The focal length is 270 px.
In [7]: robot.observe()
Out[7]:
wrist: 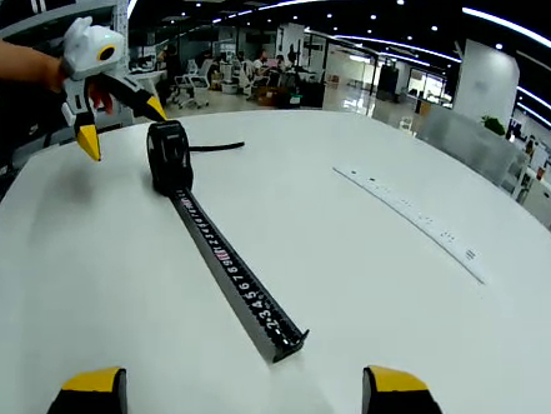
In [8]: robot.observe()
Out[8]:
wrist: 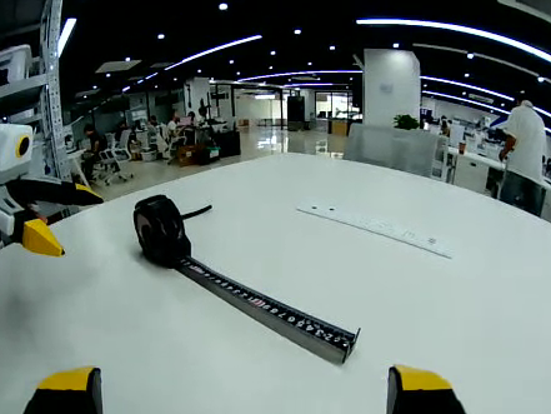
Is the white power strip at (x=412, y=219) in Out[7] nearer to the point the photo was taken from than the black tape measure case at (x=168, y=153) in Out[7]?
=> Nope
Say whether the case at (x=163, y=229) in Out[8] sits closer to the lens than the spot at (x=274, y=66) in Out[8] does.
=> Yep
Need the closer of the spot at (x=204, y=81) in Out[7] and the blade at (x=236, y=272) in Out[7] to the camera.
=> The nearer one is the blade at (x=236, y=272) in Out[7].
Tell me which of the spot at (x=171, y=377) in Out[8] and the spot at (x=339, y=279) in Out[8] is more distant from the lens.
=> That's the spot at (x=339, y=279) in Out[8].
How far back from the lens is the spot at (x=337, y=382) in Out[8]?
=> I'd estimate 17.1 centimetres.
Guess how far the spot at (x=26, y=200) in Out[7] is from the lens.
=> That's 28.4 centimetres.
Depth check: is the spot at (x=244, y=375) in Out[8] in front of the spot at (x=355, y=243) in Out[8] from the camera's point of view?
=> Yep
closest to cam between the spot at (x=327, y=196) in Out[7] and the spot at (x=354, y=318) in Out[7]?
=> That would be the spot at (x=354, y=318) in Out[7].
